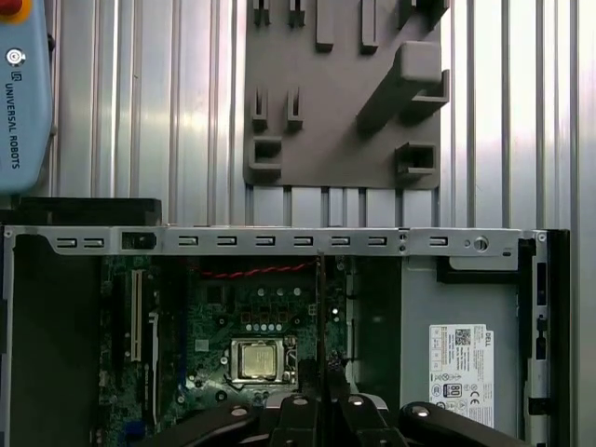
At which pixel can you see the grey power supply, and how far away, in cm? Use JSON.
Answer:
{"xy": [461, 308], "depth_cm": 23.4}

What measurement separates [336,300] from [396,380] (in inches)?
5.36

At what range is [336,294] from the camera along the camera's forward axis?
37.1 cm

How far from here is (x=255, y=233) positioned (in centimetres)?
21.3

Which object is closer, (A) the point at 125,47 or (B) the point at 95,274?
(B) the point at 95,274

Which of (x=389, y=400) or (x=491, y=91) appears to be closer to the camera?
(x=389, y=400)

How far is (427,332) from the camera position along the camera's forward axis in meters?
0.233

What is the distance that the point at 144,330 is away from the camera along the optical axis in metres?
0.296

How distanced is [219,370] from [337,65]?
1.093 feet

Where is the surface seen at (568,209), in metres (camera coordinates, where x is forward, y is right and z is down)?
(0.402, 0.298, -0.019)

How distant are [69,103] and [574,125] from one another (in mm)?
542

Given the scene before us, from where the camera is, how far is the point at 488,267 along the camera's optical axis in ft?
0.734

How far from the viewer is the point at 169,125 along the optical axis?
0.380m

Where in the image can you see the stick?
(319,316)

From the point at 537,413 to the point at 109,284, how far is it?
1.194ft

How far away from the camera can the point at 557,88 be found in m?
0.404

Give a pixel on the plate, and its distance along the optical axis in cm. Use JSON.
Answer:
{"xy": [325, 141], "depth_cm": 38.2}

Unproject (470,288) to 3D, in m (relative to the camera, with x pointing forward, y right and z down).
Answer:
(0.235, 0.110, 0.039)

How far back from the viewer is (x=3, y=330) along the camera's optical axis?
0.209 m

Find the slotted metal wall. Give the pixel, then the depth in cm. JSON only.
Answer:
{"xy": [279, 242], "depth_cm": 21.4}

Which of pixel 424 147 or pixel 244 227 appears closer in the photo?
pixel 244 227

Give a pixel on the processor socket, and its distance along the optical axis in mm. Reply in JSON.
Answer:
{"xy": [256, 358], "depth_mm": 362}
